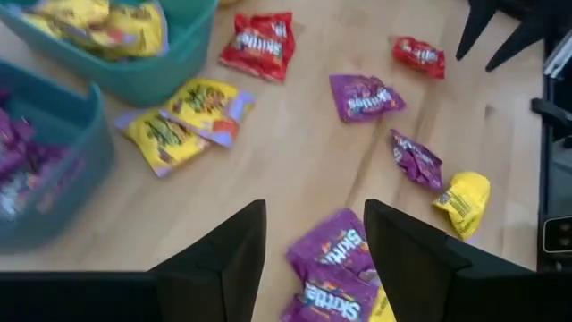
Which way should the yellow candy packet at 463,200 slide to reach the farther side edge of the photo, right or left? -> Left
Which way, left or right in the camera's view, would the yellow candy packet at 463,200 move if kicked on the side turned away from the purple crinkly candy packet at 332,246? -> Left
